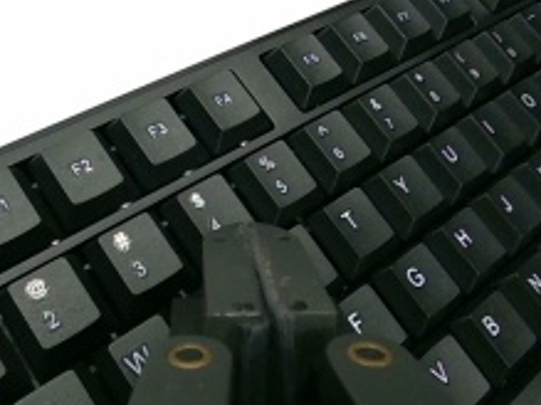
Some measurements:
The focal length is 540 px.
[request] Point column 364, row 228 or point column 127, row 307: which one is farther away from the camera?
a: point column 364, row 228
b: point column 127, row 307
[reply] a
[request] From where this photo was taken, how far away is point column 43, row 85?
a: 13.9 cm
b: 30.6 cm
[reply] a
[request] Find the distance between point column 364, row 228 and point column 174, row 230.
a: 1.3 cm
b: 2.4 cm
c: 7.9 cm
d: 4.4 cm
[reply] d
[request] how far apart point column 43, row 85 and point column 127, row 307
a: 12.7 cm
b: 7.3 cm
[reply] b
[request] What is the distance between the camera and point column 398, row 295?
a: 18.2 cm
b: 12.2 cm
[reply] b
